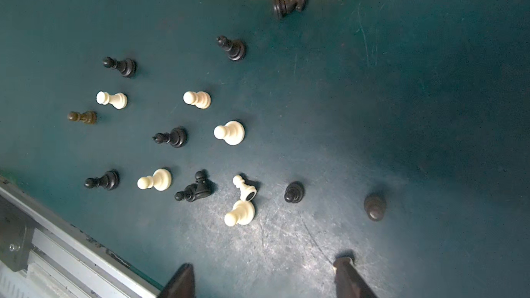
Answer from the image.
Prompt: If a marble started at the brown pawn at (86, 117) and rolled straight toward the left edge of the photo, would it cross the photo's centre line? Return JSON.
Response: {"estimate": "no"}

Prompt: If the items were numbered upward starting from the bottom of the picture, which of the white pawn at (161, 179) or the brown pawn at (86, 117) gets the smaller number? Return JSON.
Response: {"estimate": "the white pawn"}

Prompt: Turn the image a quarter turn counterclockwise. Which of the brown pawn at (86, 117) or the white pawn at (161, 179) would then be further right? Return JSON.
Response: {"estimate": "the white pawn"}

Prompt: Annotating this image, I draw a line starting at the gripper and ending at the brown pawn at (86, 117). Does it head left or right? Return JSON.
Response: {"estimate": "left"}

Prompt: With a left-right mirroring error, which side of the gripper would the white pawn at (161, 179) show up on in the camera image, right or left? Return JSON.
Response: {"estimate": "right"}

